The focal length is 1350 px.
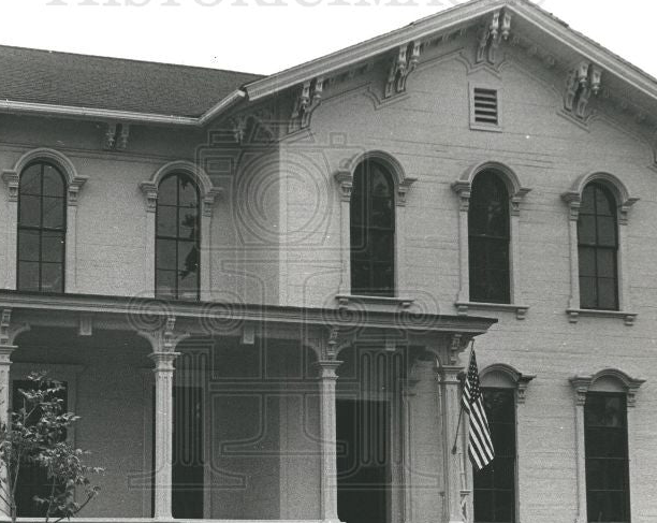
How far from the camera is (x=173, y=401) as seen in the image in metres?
19.3

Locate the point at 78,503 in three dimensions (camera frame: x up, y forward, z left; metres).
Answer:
(-3.37, 18.66, 3.49)

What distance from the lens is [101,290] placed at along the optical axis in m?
19.5

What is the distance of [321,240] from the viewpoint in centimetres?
1954

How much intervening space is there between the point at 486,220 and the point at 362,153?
7.70 ft

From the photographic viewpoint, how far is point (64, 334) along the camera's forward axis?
17.6m

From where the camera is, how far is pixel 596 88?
21285mm

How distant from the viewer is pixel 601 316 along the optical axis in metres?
21.2

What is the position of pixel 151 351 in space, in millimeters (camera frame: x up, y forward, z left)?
(-1227, 18316, 2406)

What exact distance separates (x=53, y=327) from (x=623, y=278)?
9434 mm

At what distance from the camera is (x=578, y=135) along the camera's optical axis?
70.8 ft

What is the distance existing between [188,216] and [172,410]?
3545 mm

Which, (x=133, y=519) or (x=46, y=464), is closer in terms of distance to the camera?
(x=46, y=464)

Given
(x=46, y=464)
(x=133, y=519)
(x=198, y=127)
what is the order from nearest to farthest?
(x=46, y=464)
(x=133, y=519)
(x=198, y=127)

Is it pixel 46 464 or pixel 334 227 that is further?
pixel 334 227

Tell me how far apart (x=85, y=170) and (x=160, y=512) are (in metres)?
5.60

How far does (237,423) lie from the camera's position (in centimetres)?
1959

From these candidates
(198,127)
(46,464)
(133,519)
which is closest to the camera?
(46,464)

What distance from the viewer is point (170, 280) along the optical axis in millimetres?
20064

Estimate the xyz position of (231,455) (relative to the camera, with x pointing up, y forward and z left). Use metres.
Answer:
(-2.83, 19.59, 1.42)

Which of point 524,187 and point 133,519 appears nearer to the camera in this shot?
point 133,519

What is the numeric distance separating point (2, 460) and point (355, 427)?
681 cm

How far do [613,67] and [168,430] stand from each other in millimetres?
9292
